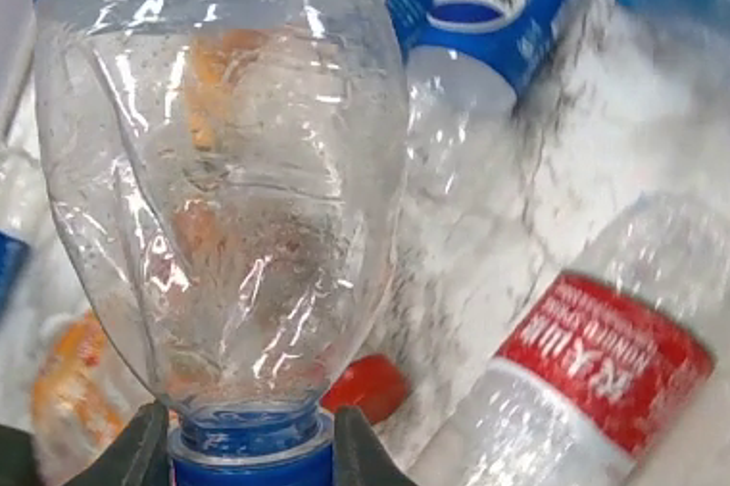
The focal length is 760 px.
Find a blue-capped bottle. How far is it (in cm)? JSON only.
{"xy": [221, 118], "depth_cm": 10.3}
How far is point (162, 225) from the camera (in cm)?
10.9
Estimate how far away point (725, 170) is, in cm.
32.6
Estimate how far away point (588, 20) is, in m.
0.39
